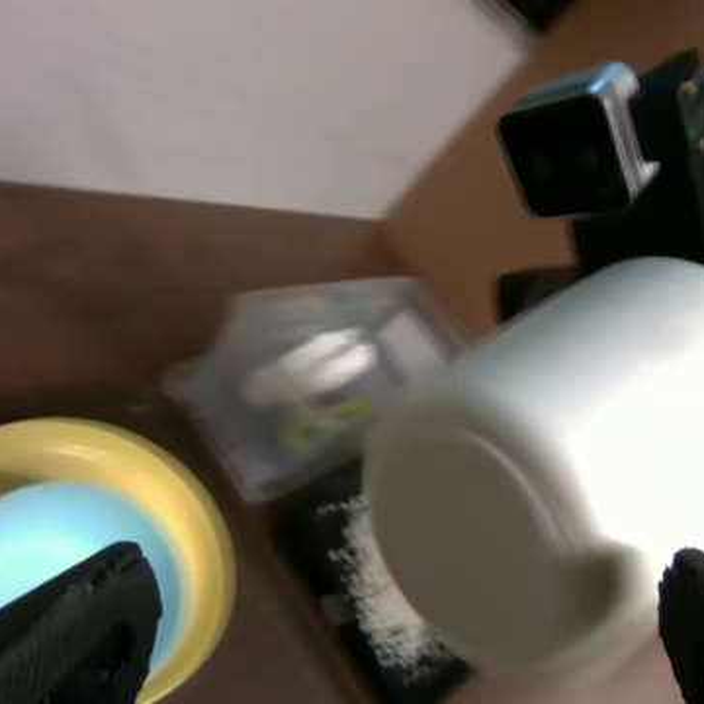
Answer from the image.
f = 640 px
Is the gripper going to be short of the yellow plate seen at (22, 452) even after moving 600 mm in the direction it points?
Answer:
Nope.
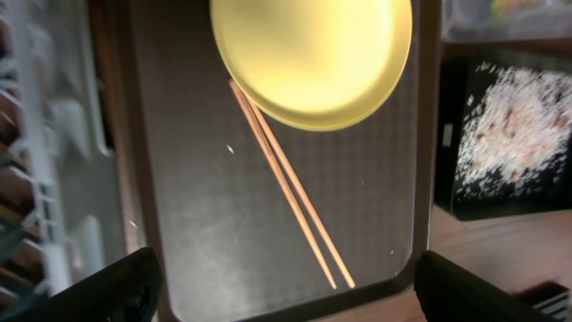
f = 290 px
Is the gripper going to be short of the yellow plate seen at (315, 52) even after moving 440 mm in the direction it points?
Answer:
Nope.
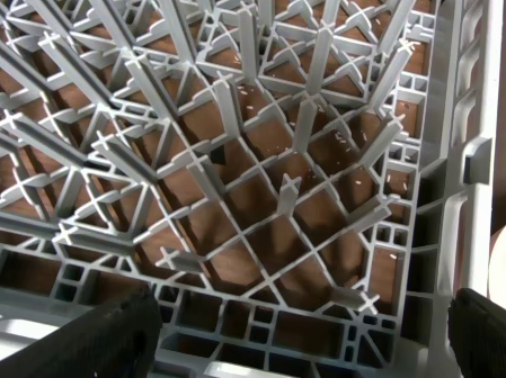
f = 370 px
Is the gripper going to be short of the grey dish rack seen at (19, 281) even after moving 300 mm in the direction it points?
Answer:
Nope.
